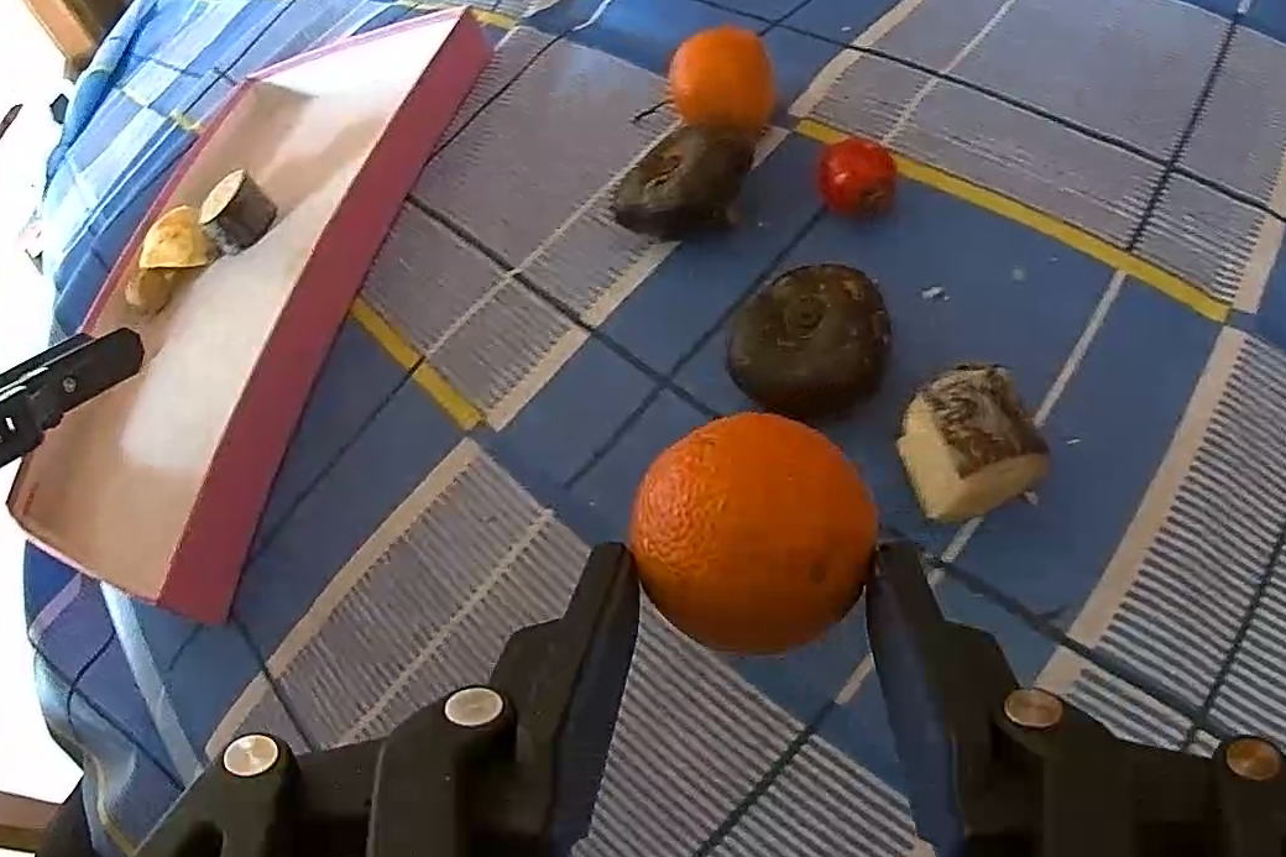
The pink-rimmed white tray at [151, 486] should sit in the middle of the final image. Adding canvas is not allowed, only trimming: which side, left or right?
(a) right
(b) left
a
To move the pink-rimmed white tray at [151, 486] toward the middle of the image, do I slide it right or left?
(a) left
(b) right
b
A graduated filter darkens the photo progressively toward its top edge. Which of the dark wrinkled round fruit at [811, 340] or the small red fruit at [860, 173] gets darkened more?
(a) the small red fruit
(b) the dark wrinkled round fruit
a
